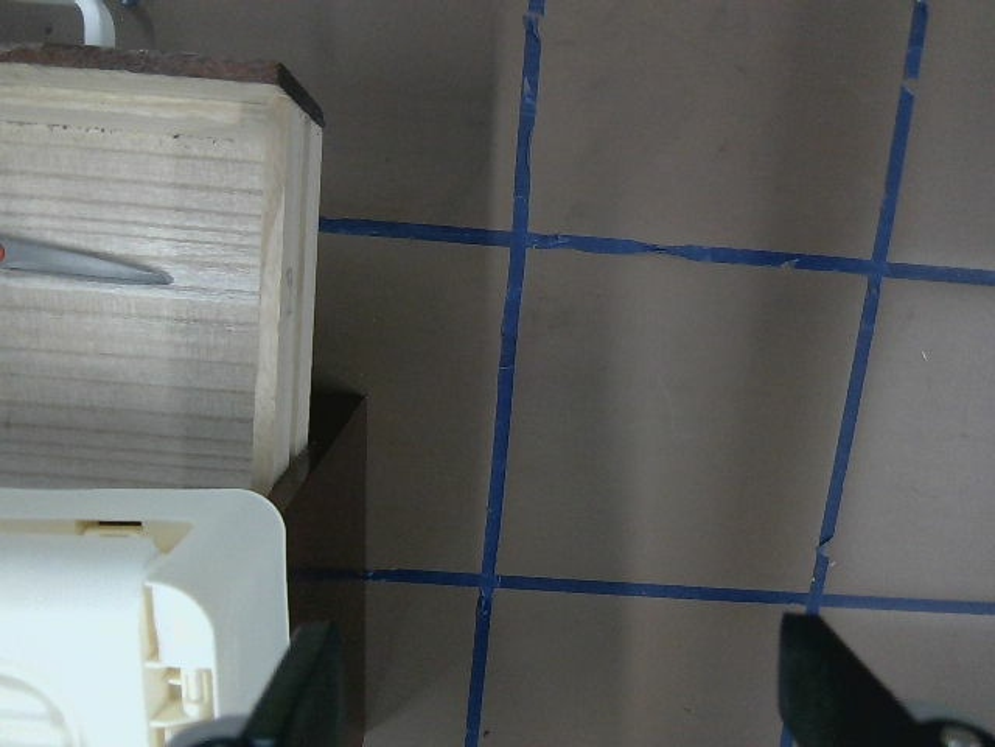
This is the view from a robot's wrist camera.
Give me the side offset to the scissors at 22,256, measured from the fingertips.
Left 24.0 cm.
What's the forward offset of the scissors at 22,256 from the fingertips along the tool axis?
19.2 cm.
